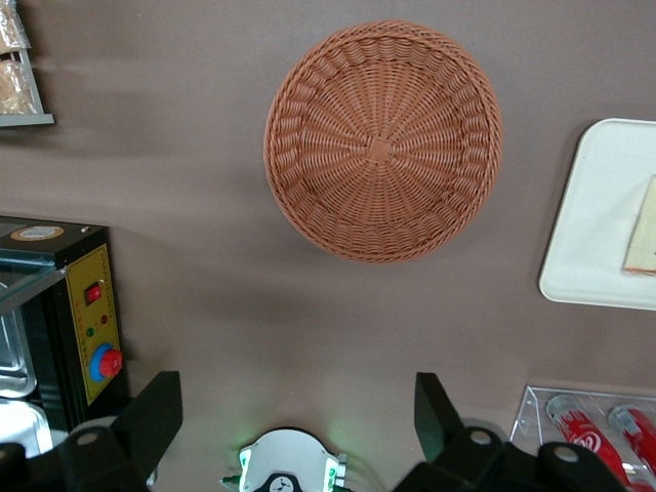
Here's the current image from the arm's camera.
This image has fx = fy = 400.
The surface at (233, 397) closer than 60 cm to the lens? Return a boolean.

false

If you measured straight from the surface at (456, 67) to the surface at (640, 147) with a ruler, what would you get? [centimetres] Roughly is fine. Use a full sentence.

The actual distance between the surface at (456, 67) and the surface at (640, 147) is close to 28 cm.

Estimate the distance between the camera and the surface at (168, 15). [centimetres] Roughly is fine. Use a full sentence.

The estimated depth of the surface at (168, 15) from the camera is 50 cm.

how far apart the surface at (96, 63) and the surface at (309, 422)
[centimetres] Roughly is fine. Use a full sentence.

Between the surface at (96, 63) and the surface at (309, 422), the distance is 66 cm.

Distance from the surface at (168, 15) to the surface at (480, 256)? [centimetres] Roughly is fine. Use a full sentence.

Taking depth into account, the surface at (480, 256) and the surface at (168, 15) are 54 cm apart.

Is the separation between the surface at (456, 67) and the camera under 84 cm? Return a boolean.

true

